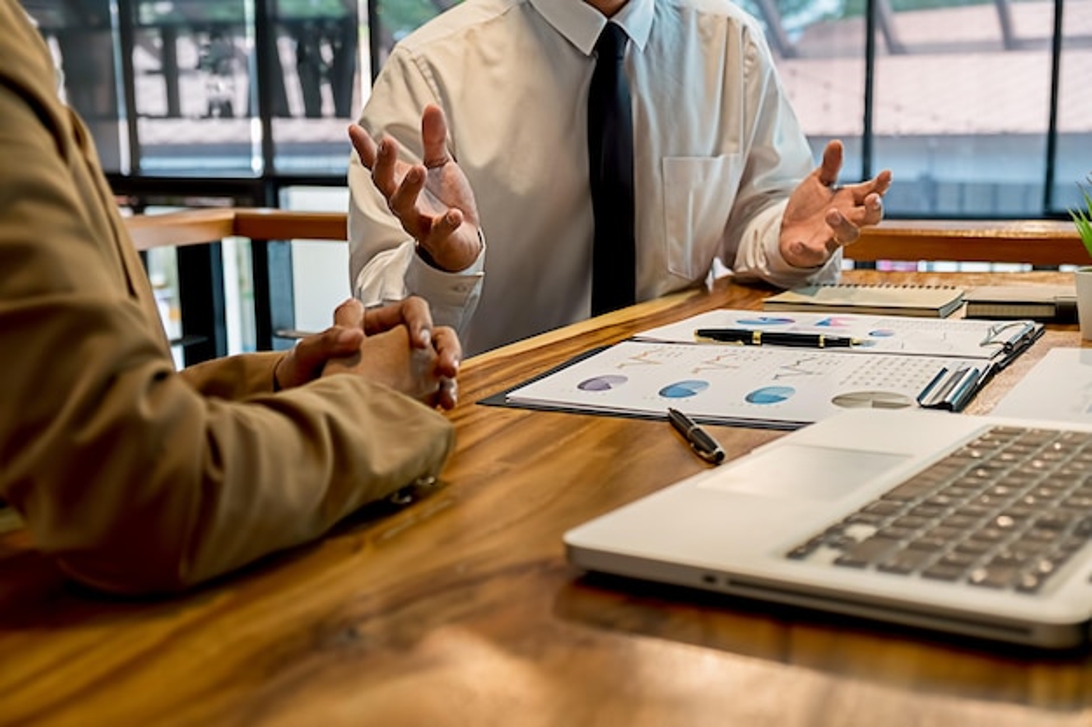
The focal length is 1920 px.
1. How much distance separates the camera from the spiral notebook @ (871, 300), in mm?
1691 millimeters
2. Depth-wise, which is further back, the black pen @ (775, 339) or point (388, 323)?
the black pen @ (775, 339)
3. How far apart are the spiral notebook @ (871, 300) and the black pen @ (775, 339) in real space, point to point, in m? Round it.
0.25 meters
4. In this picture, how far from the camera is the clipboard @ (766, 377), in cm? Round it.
134 centimeters
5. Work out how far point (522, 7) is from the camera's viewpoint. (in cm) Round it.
188 centimeters
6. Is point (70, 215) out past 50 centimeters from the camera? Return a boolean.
true
